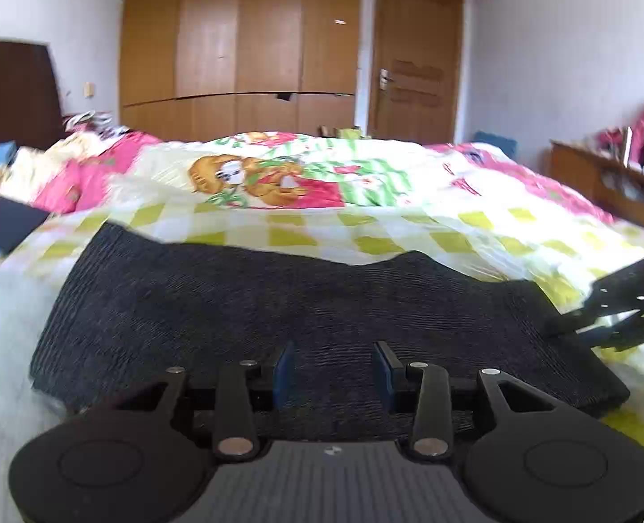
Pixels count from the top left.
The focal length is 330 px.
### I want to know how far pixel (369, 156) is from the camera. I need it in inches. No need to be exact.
Pixel (369, 156) sits about 38 inches away.

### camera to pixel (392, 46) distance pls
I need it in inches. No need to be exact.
Approximately 93 inches.

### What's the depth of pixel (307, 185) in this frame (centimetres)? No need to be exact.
Pixel (307, 185) sits about 61 centimetres away.

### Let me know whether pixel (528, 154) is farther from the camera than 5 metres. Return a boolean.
False

